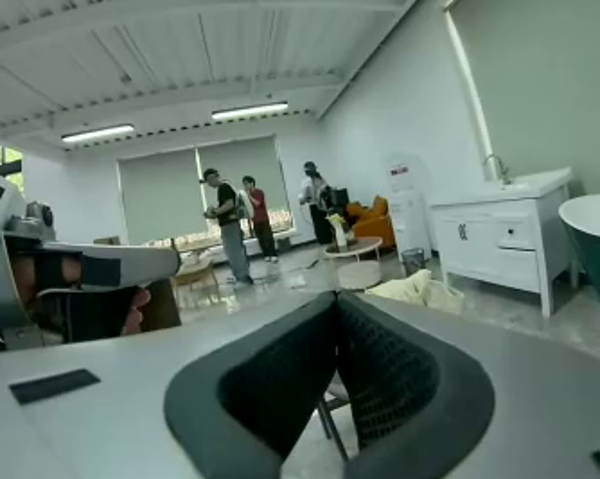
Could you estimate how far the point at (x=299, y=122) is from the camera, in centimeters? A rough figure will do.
505 cm
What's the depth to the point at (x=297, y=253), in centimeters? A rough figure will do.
515 cm
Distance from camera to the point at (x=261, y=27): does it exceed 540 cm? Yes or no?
No
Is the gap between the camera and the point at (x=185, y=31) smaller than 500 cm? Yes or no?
Yes
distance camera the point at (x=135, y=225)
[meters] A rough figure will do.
5.11 m
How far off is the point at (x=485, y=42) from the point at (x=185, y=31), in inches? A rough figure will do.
113 in
